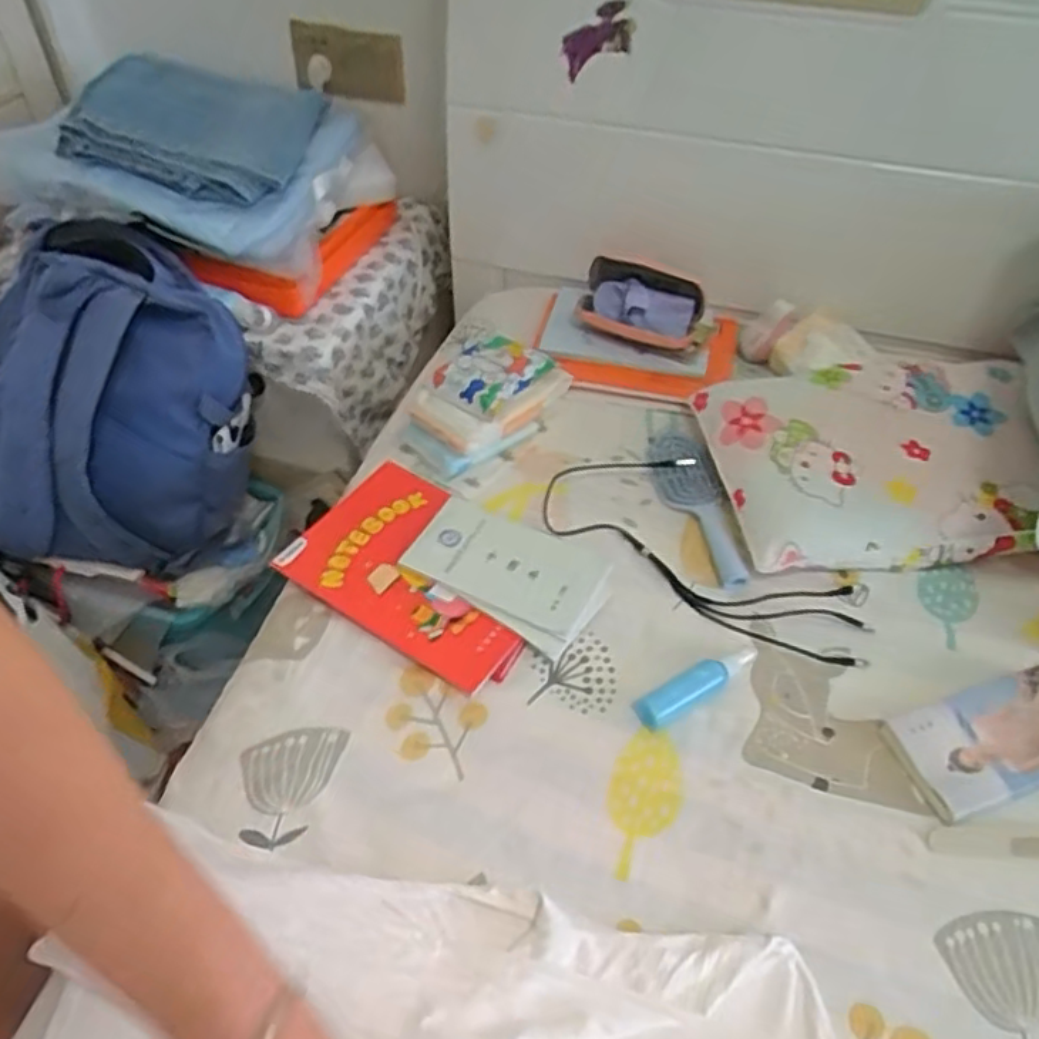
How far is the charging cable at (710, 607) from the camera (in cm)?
89.2
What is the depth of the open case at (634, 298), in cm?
107.9
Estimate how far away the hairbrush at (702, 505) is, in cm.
92.1
